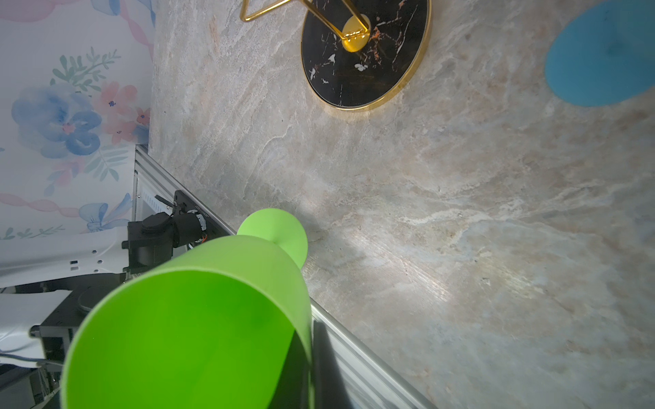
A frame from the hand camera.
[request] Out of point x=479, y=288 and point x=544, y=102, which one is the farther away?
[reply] Point x=479, y=288
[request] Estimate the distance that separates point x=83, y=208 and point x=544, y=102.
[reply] 36.0 inches
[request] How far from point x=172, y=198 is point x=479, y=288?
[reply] 25.0 inches
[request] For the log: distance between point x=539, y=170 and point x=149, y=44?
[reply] 29.8 inches
